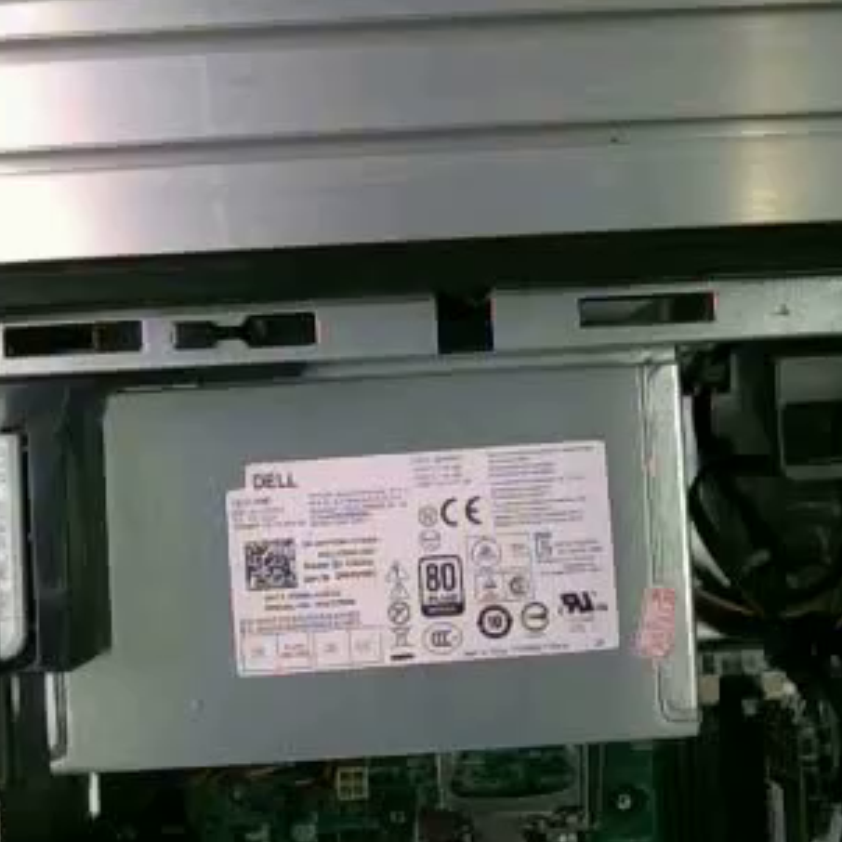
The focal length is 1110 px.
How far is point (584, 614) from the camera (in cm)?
22.3
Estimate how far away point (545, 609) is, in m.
0.223
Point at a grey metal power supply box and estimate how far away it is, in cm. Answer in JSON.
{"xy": [402, 561], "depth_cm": 22.3}
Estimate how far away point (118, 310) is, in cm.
21.4
